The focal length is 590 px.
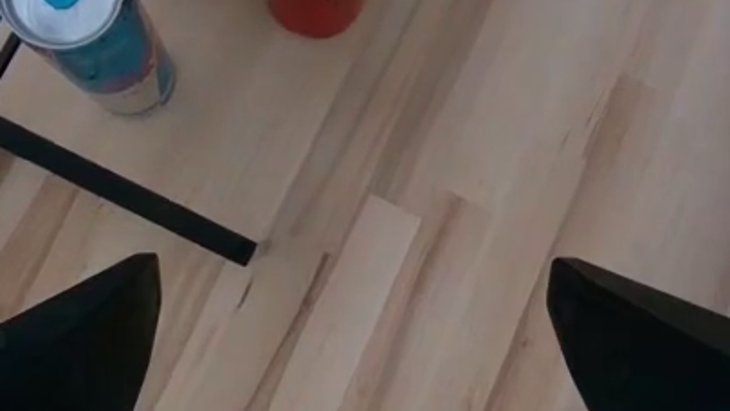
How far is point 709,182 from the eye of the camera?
45.2cm

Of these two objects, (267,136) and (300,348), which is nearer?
(267,136)

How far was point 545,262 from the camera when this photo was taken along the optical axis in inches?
16.98

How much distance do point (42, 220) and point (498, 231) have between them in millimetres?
321

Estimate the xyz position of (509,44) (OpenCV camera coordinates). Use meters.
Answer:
(0.106, -0.120, 0.439)

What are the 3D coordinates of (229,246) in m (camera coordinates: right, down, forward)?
(-0.053, 0.016, 0.227)

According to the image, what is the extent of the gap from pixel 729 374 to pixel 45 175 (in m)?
0.412

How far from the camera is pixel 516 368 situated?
42.3cm

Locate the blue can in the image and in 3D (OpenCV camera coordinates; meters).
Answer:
[80,11], at (-0.117, -0.080, 0.228)

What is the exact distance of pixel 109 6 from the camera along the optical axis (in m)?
0.230

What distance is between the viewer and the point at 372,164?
1.377ft

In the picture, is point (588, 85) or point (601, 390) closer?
point (601, 390)

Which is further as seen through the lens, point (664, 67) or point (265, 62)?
point (664, 67)

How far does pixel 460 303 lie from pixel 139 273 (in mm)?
352

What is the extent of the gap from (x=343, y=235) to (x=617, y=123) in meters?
0.221

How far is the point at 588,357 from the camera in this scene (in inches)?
3.95

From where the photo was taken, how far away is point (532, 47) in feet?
1.449

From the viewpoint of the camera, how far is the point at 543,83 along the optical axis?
441mm
